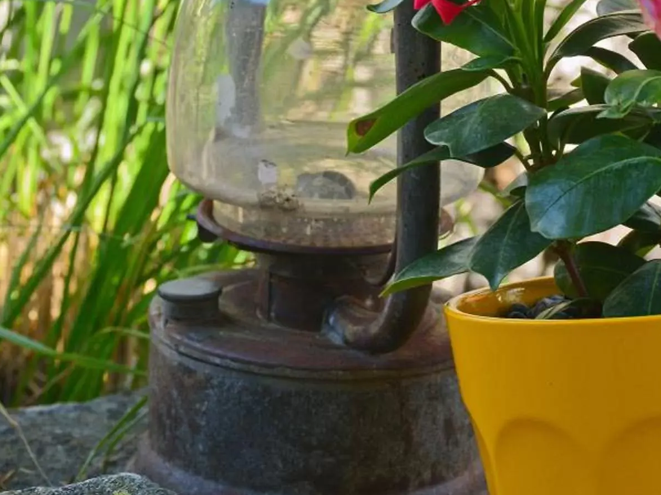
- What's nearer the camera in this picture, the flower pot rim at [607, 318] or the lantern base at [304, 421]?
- the flower pot rim
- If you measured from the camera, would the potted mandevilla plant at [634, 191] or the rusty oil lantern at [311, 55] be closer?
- the potted mandevilla plant
